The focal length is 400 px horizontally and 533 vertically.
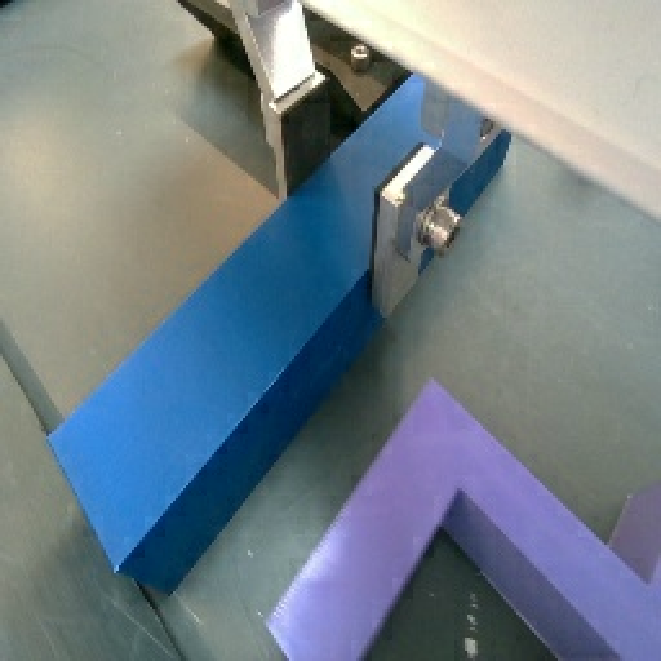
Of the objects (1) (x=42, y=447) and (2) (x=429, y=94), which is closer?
(2) (x=429, y=94)

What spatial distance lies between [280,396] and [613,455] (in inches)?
4.53

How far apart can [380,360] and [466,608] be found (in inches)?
2.68

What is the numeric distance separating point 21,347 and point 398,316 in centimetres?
15.6

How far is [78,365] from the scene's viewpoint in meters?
0.16

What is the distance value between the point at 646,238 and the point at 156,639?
0.722ft

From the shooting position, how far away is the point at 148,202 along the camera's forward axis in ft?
0.65

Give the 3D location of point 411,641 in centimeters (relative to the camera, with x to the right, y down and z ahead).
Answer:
(2.6, 6.8, 11.7)

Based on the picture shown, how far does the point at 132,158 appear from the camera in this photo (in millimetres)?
211

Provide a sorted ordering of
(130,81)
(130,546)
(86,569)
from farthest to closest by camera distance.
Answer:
1. (130,81)
2. (86,569)
3. (130,546)

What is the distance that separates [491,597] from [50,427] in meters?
0.16

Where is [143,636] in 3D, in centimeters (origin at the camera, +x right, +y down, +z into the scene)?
(-5.0, 6.4, 11.1)

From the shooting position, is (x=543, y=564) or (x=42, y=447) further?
(x=42, y=447)

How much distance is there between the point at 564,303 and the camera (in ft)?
0.53

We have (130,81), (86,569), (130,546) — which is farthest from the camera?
(130,81)

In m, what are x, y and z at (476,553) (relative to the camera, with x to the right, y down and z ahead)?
(0.045, 0.050, 0.119)

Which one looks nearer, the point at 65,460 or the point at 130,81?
the point at 65,460

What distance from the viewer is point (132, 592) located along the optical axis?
0.12 m

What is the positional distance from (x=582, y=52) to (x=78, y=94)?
27.1cm

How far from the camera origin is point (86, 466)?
0.10 meters

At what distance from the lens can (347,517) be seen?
104 millimetres

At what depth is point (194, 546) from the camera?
0.12 m

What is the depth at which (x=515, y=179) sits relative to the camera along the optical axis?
193 millimetres
